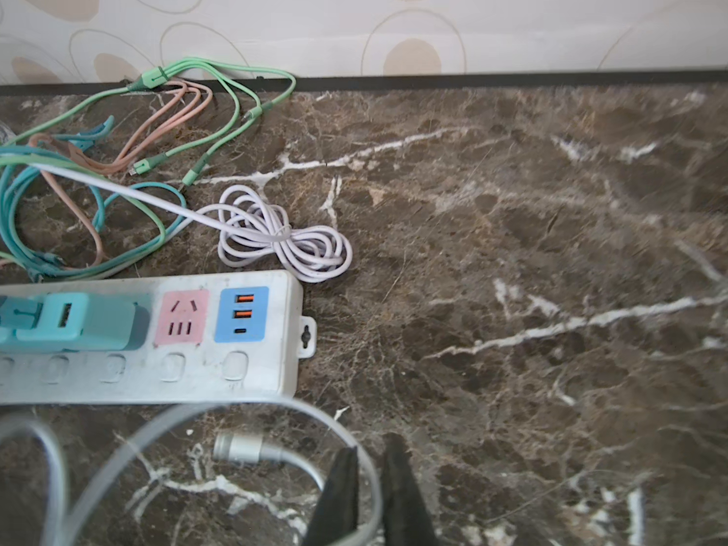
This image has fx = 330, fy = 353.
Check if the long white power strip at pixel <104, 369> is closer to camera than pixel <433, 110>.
Yes.
